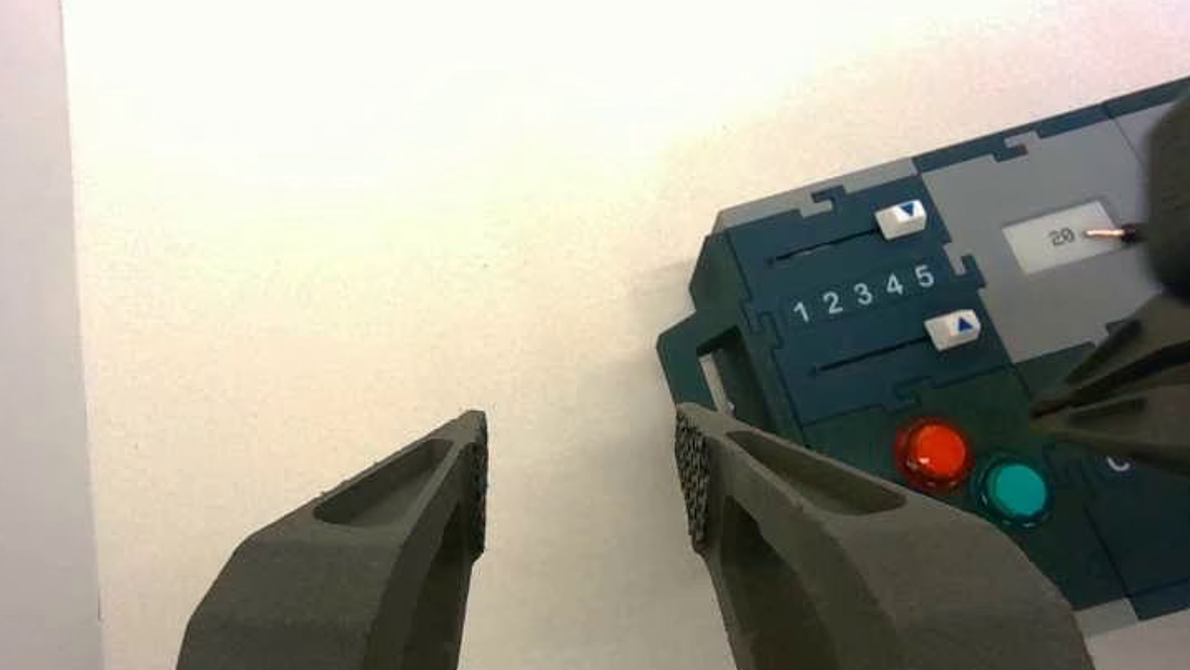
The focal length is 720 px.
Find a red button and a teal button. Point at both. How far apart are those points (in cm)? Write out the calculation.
Red button: at (931, 446), depth ≈ 30.1 cm
Teal button: at (1014, 484), depth ≈ 29.3 cm
Difference in the image plane ≈ 3.3 cm
Depth difference = 30.1 − 29.3 = 0.8 cm
Straight-line distance = √(difference in the image plane² + depth difference²) = √(3.3² + 0.8²) = 3.4 cm
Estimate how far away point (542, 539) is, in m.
0.395
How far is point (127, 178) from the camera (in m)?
0.490
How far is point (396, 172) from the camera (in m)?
0.472
